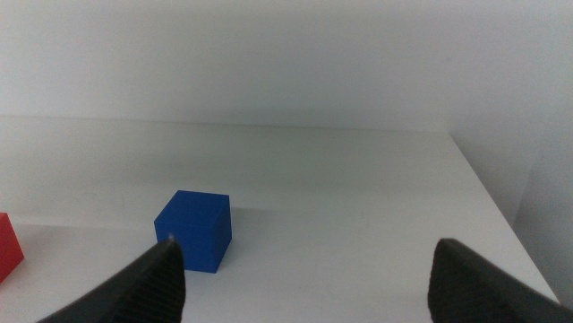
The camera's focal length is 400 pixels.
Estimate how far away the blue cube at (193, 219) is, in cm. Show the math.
True size: about 6.9 cm
Opposite edges: (189, 269), (196, 192)
Size in the image = sqrt((196 - 189)^2 + (269 - 192)^2) = 77 px
Distance from the camera = focal length * true size / size in the image = 400 * 6.9 / 77 = 35.8 cm
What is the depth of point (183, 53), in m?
0.60
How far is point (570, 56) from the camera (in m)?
0.56
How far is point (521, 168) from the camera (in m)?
0.65
